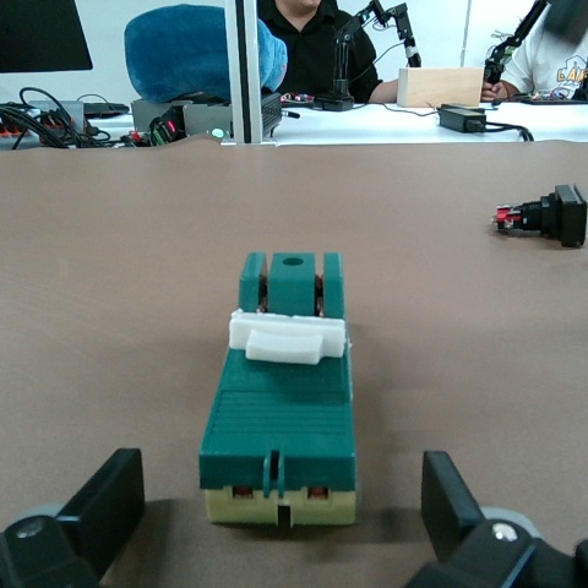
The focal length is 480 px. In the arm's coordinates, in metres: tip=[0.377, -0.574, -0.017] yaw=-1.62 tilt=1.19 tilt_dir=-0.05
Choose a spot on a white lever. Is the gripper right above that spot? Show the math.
White lever: pixel (286, 337)
Going straight down, the gripper lands at: (281, 478)
Gap right in the image ≈ 0.004 m
Gap up in the image ≈ 0.009 m
Image right, in the arm's axes = (cos(yaw), sin(yaw)) = (cos(-1.62), sin(-1.62)) = (-0.049, -0.999)
Image up, in the arm's axes = (-sin(yaw), cos(yaw)) = (0.999, -0.049)
Move = gap right × image right + gap up × image up = 0.004 × (-0.049, -0.999) + 0.009 × (0.999, -0.049) = (0.009, -0.004) m
New position = tip + move = (0.377, -0.574) + (0.009, -0.004) = (0.386, -0.578) m
Length of the move = √(0.009² + (-0.004)²) = 0.010 m
Lined up (within 0.02 m)? 0.010 < 0.02, so yes
